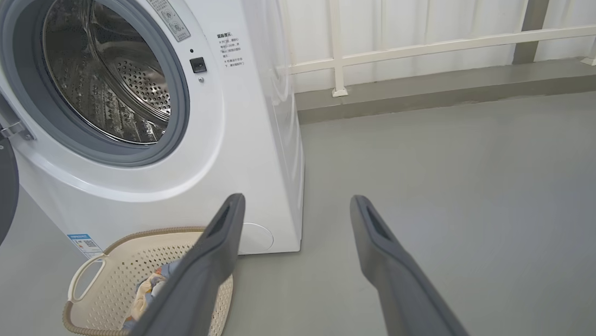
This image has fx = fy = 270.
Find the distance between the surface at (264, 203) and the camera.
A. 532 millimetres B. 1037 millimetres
A
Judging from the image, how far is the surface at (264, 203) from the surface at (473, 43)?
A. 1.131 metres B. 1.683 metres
A
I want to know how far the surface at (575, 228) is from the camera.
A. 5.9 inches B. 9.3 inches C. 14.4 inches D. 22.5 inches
D
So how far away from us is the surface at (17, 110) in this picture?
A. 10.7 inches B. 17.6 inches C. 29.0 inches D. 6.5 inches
B
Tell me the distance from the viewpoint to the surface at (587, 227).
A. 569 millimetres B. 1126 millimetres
A
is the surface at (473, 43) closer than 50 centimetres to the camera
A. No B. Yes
A
